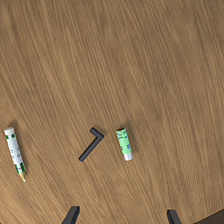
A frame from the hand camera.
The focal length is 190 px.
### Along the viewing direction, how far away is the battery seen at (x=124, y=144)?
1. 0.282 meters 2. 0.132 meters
1. 0.282 meters

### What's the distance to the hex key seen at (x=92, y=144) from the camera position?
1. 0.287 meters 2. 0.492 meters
1. 0.287 meters

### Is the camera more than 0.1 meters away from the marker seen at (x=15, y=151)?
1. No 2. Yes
2. Yes

